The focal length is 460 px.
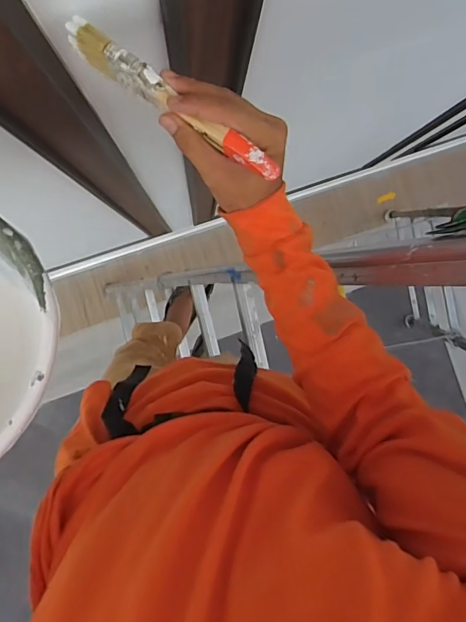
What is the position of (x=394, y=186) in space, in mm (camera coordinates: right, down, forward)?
(977, -748, 2622)

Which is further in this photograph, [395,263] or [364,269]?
[364,269]

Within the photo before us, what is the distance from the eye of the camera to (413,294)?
231.2 centimetres

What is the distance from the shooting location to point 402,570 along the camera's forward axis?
0.239m

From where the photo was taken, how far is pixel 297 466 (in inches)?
14.05

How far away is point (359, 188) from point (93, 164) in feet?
6.719

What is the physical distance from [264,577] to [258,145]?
0.901 ft

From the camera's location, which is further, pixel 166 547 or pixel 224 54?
pixel 224 54

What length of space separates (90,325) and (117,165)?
5.806 ft

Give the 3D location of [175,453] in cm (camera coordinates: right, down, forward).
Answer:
(-4.5, 11.2, 39.4)

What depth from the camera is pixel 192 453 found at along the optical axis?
0.383 metres

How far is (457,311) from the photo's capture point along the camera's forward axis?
148.0cm

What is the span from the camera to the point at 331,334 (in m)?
0.417

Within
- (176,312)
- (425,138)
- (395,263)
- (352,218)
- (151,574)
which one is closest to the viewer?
(151,574)

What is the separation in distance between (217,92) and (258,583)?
31.4 cm

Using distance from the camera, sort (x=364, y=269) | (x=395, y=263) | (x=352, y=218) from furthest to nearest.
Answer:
(x=352, y=218) > (x=364, y=269) > (x=395, y=263)

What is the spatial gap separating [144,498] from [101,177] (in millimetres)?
702

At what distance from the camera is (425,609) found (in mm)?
219

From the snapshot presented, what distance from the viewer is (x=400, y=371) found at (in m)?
0.424

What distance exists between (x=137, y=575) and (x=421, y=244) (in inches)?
11.86

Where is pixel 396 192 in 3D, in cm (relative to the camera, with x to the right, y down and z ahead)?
(100.7, -72.8, 267.7)

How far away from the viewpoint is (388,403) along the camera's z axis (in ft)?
1.343

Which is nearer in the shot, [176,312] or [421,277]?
[421,277]
